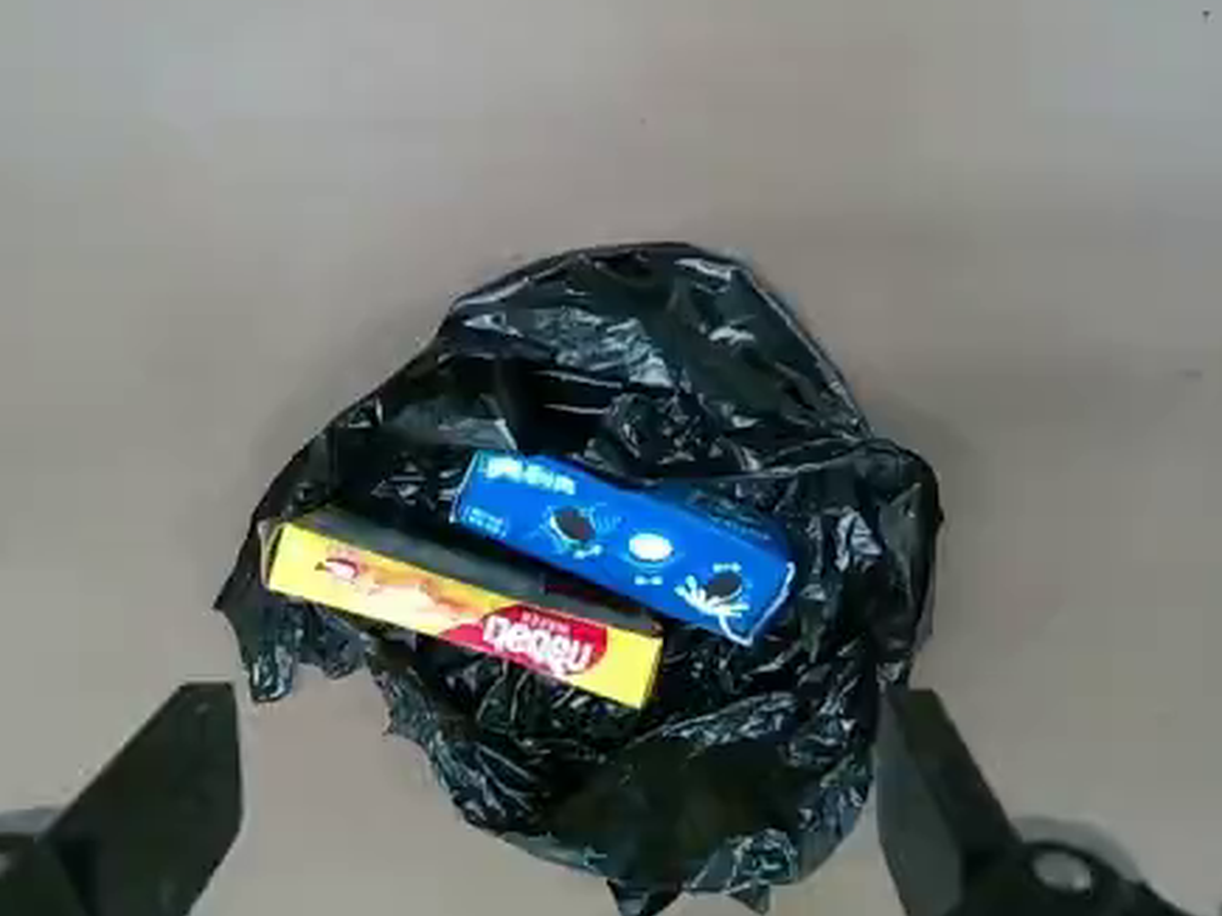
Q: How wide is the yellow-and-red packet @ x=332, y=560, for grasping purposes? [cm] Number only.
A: 4.6
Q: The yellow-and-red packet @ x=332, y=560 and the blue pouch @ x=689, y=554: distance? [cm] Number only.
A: 18.1
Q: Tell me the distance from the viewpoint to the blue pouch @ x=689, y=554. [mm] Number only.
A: 570
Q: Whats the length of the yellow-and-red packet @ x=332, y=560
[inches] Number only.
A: 8.0
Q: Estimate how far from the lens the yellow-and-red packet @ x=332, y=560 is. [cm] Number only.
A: 54.1
